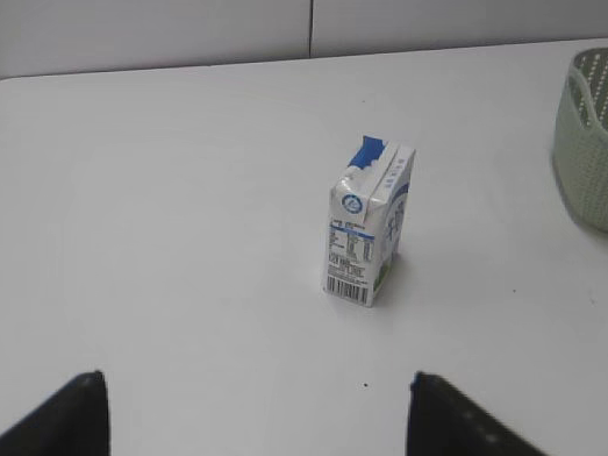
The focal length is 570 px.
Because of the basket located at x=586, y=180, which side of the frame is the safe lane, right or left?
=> left
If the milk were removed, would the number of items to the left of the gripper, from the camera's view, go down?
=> no
